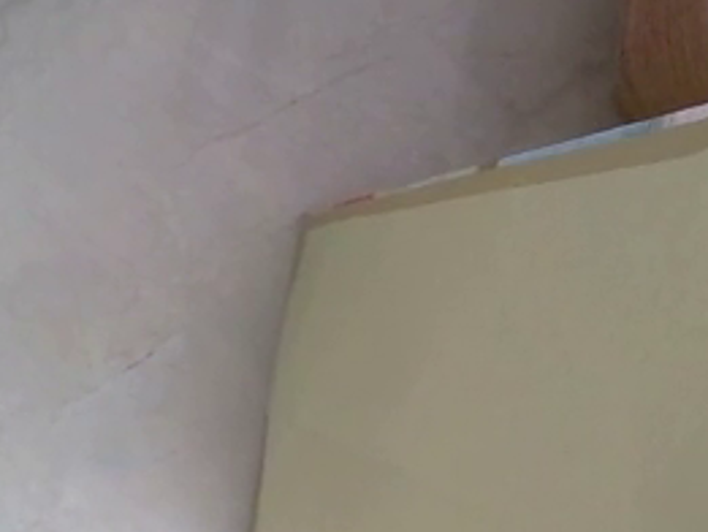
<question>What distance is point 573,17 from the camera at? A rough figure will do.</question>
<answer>Depth: 340 mm.</answer>
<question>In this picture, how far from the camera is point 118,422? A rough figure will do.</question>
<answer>Somewhere near 300 mm.</answer>
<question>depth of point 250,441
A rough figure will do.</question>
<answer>About 309 mm from the camera.</answer>
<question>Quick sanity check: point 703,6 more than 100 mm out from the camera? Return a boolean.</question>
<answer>true</answer>
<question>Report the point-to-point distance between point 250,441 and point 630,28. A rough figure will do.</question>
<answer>About 159 mm, straight-line.</answer>
